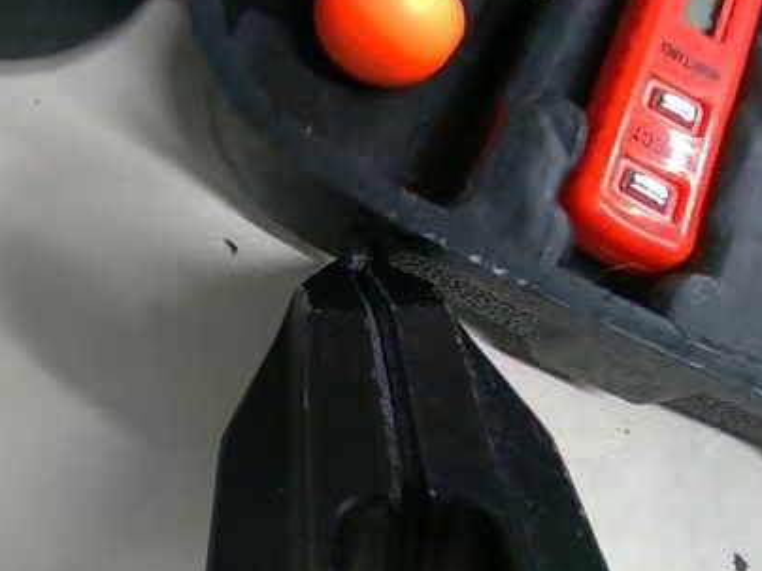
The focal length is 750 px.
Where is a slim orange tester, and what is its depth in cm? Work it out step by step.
Pixel: (685, 38)
Endpoints: (624, 10), (751, 46)
Size in pixels = sqrt((751 - 624)^2 + (46 - 10)^2) = 132 px
Real size: about 1.9 cm
Distance = focal length * real size / size in pixels = 750 * 1.9 / 132 = 10.8 cm
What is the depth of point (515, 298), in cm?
9.0
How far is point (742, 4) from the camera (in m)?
0.109
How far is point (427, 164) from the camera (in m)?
0.110
